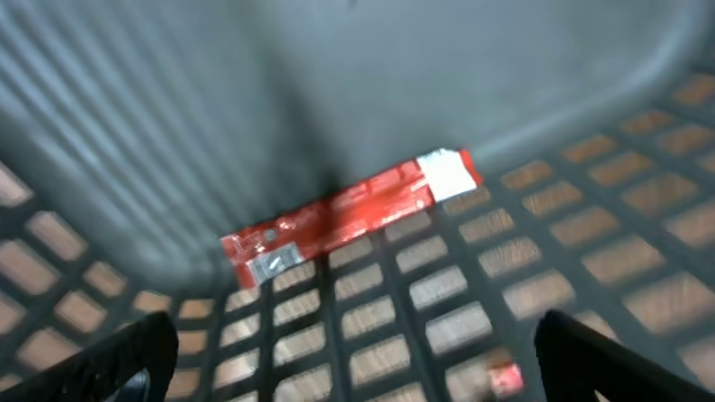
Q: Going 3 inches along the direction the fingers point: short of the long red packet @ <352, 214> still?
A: yes
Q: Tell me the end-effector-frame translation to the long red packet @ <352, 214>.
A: It's 0.1 inches left, 1.0 inches down and 4.3 inches forward.
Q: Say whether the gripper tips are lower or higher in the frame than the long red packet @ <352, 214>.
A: The gripper tips are lower in the frame.
